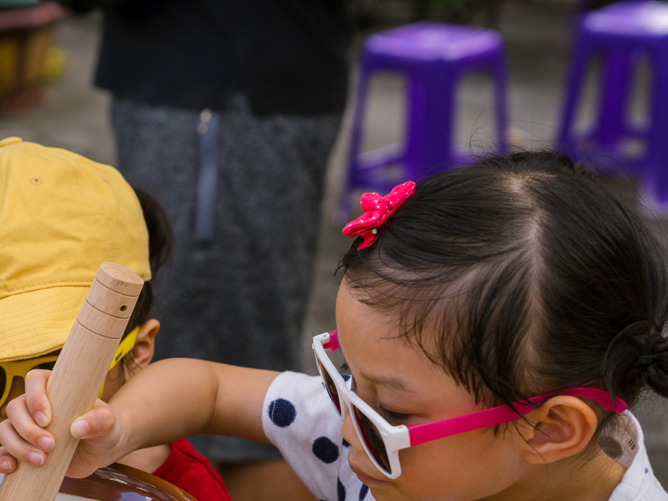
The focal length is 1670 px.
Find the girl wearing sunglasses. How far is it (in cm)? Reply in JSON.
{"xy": [7, 334], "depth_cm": 89.9}
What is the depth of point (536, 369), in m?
0.811
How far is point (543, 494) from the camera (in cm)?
87.0
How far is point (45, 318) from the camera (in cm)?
90.1
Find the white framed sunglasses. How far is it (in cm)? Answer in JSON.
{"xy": [429, 430], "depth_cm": 81.6}
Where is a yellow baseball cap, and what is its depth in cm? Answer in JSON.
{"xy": [21, 249], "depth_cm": 90.5}
